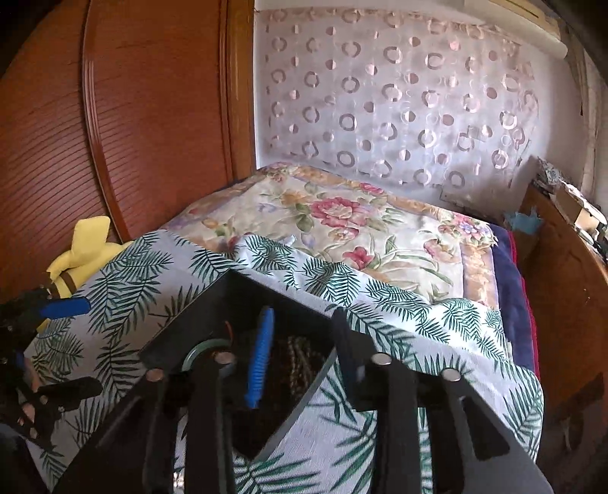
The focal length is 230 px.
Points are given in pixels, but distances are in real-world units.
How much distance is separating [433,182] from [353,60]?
1165 millimetres

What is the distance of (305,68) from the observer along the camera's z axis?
1474mm

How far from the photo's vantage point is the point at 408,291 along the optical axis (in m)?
0.640

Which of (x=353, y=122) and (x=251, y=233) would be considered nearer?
(x=251, y=233)

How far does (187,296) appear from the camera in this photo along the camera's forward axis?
269mm

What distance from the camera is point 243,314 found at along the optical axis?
238mm

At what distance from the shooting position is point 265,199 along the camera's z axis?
1033 mm

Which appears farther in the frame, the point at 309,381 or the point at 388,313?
the point at 388,313

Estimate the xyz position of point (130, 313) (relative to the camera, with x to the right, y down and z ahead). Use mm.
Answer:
(-228, 76, 242)

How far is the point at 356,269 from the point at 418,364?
1.605 feet

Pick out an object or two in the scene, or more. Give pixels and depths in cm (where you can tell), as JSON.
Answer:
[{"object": "wooden wardrobe", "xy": [114, 114]}, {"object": "coiled necklace", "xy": [294, 360]}, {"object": "box", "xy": [205, 315], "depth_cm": 21.0}]

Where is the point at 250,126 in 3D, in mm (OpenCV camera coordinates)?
(-491, -1214, 1918)

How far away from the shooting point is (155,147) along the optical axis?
2.487 ft

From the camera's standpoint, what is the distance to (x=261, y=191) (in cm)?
106.6

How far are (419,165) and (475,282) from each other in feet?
4.139

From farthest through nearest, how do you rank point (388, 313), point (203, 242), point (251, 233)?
point (251, 233), point (203, 242), point (388, 313)

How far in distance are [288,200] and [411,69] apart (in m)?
1.397

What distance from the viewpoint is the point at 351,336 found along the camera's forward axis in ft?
0.309
